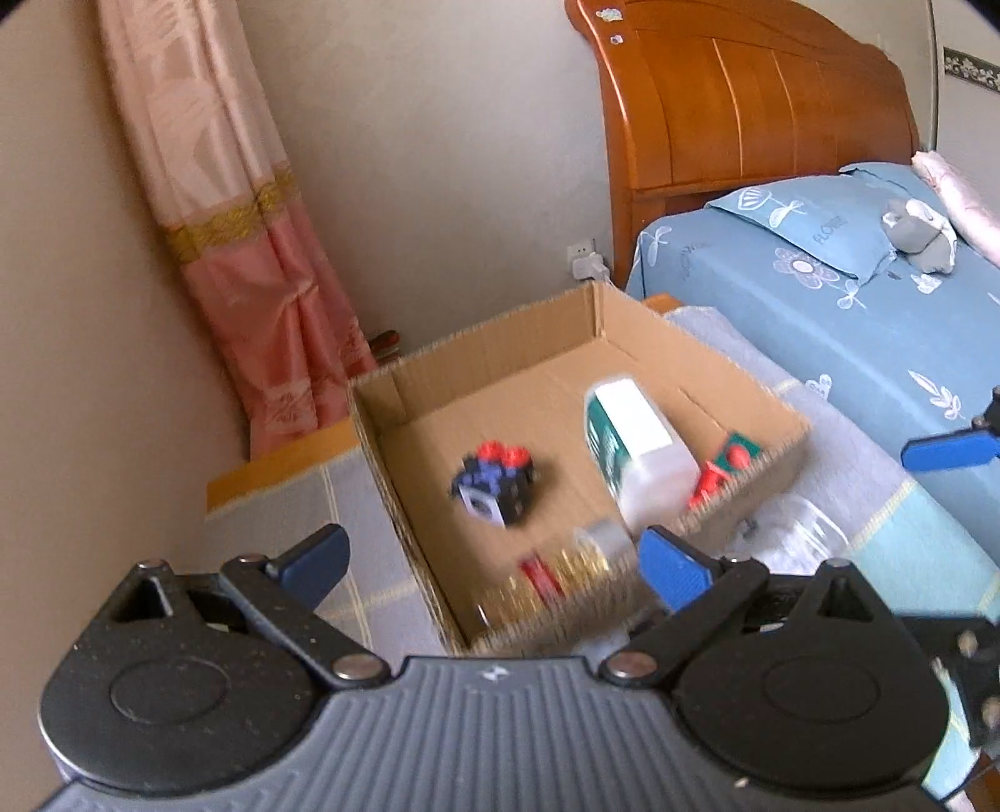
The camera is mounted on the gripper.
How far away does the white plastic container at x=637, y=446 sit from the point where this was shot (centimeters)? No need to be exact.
about 26 cm
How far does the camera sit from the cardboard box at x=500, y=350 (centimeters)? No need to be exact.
about 41 cm
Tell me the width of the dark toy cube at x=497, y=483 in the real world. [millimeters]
about 50 mm
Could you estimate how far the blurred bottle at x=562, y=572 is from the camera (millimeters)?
about 232 mm
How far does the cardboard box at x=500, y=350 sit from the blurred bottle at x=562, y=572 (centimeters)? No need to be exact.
about 23 cm
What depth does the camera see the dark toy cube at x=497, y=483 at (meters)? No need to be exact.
about 0.29 m
